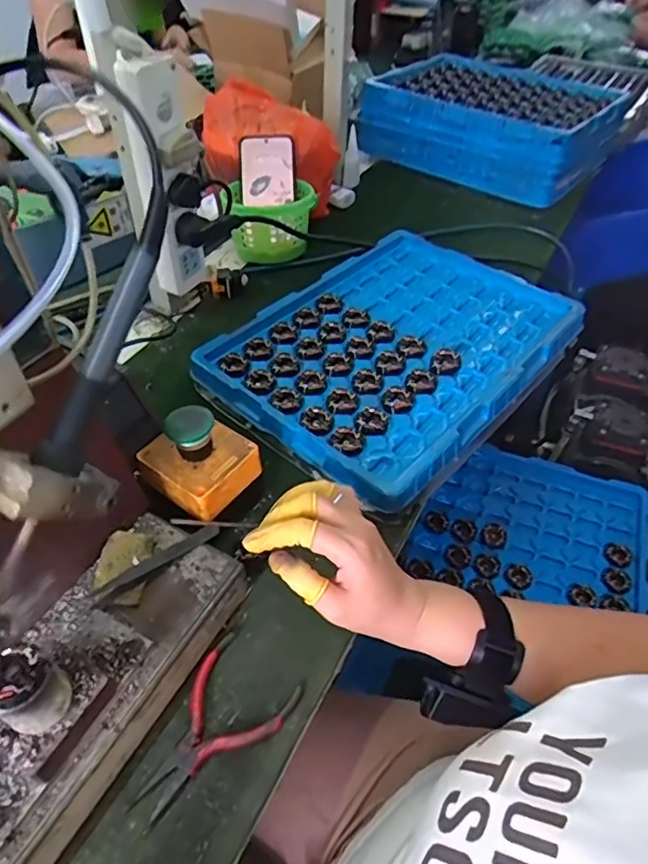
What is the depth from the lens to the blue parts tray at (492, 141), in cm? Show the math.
Edge pixels: (359, 96), (606, 156)
True span across the line of sight ≈ 44.9 cm
Apparent span = √((606 − 359)² + (156 − 96)²) = 254 px
Focal length ≈ 570 px
Depth = focal length × true span / apparent span = 570 × 44.9 / 254 = 100.8 cm
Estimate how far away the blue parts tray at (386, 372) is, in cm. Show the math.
Edge pixels: (191, 377), (583, 312)
True span across the line of sight ≈ 43.8 cm
Apparent span = √((583 − 191)² + (377 − 312)²) = 397 px
Depth = focal length × true span / apparent span = 570 × 43.8 / 397 = 62.9 cm
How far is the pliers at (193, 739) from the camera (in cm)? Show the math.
Edge pixels: (129, 809), (302, 685)
True span across the line of sight ≈ 14.2 cm
Apparent span = √((302 − 129)² + (809 − 685)²) = 213 px
Depth = focal length × true span / apparent span = 570 × 14.2 / 213 = 38.0 cm
